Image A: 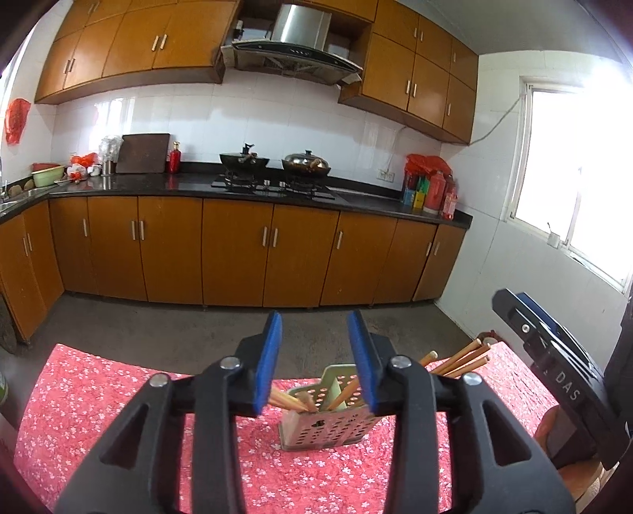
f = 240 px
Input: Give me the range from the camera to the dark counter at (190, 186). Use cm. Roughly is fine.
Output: 115 cm.
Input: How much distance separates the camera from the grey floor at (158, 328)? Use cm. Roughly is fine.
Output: 114 cm.
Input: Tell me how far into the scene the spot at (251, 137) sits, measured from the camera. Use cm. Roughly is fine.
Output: 153 cm.
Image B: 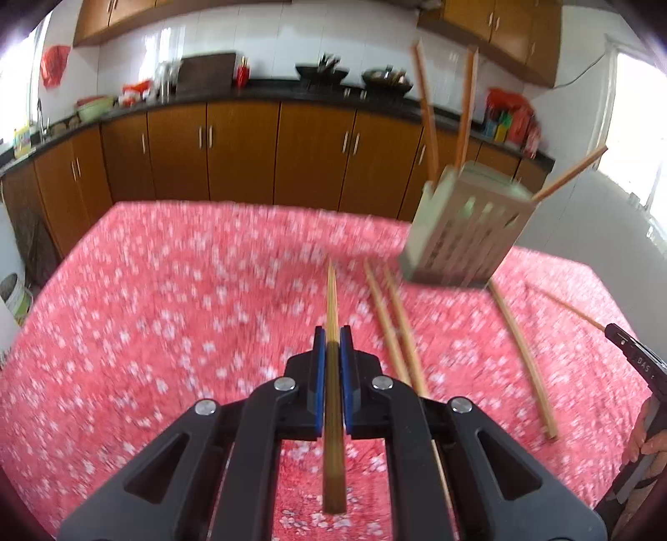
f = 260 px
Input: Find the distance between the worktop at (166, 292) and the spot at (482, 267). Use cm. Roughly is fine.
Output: 36 cm.
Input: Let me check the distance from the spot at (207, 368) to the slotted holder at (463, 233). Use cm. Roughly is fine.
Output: 28 cm.
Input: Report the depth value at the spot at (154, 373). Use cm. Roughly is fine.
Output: 16 cm.
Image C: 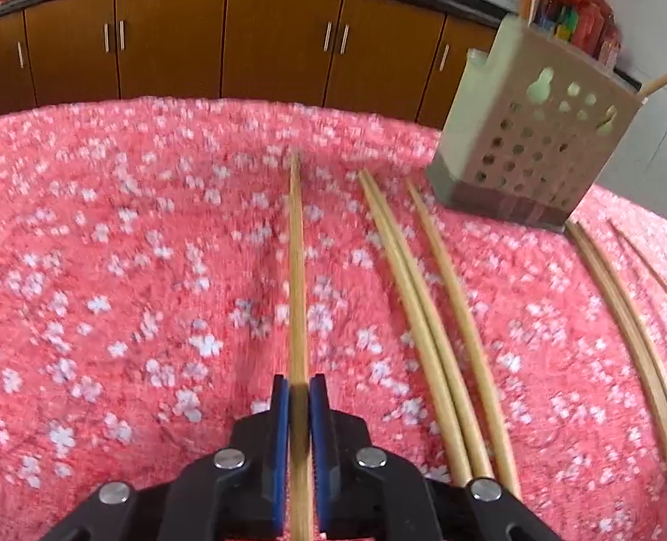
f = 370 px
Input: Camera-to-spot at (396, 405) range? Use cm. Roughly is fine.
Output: 14 cm.
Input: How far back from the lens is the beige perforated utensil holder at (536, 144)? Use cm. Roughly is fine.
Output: 22 cm.
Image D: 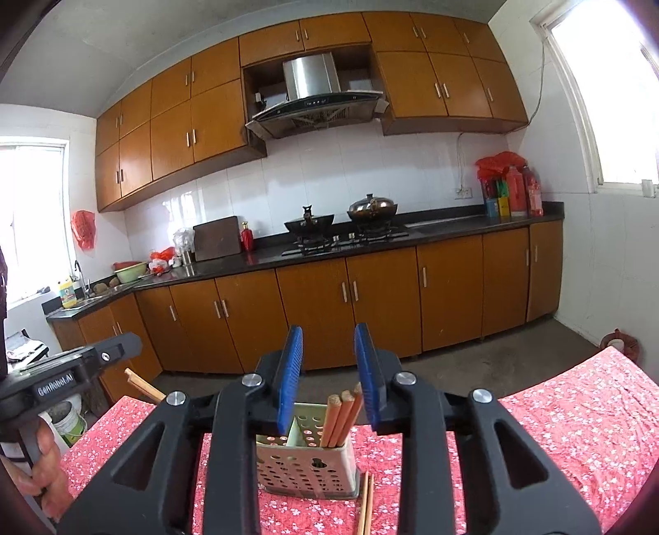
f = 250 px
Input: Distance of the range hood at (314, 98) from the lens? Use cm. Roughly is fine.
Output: 122 cm.
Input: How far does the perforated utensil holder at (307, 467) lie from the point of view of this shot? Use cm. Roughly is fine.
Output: 21 cm.
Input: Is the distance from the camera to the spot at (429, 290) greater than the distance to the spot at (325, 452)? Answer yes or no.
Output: Yes.
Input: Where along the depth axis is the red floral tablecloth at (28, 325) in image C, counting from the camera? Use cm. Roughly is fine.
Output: 12 cm.
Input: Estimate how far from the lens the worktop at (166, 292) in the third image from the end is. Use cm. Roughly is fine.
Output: 22 cm.
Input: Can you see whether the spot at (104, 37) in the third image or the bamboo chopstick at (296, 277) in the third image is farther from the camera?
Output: The spot at (104, 37) in the third image.
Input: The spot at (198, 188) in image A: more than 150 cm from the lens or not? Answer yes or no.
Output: No.
